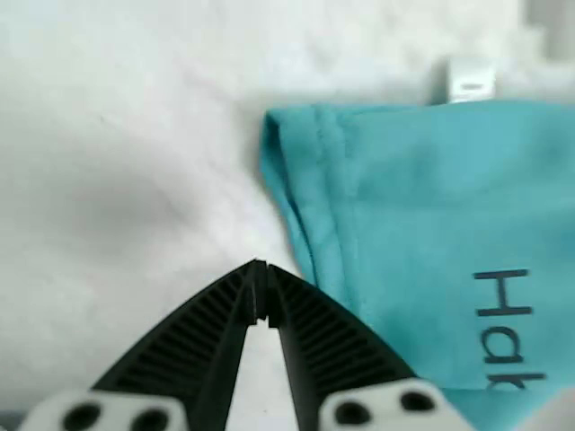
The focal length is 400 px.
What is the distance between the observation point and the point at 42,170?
0.454 ft

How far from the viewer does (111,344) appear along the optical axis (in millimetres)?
182

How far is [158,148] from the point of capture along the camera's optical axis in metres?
0.137

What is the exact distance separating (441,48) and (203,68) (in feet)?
0.241

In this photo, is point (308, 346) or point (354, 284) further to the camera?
point (354, 284)

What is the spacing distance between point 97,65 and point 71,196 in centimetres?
4.8

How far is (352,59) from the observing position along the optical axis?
126 mm

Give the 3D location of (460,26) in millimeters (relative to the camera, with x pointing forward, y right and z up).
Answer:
(122, 52, 57)

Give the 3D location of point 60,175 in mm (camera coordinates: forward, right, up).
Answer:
(140, -78, 14)

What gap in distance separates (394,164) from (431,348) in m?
0.084

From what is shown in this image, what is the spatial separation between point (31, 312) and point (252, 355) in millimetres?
97

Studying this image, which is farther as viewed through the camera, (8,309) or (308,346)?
(8,309)

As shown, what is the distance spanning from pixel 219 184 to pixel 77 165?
0.048 metres

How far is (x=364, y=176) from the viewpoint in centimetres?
14.2

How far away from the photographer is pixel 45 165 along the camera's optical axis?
0.452 feet

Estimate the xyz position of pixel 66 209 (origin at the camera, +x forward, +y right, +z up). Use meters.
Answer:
(0.147, -0.080, 0.002)

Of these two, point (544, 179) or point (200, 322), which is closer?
point (200, 322)

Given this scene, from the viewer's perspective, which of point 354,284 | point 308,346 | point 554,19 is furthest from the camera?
point 354,284

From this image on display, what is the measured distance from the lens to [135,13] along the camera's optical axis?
116mm

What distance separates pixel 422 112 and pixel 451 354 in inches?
4.06

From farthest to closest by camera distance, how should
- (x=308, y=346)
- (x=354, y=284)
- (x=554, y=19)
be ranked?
1. (x=354, y=284)
2. (x=554, y=19)
3. (x=308, y=346)

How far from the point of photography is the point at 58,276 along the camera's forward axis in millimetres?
162

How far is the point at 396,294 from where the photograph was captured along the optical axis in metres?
0.166
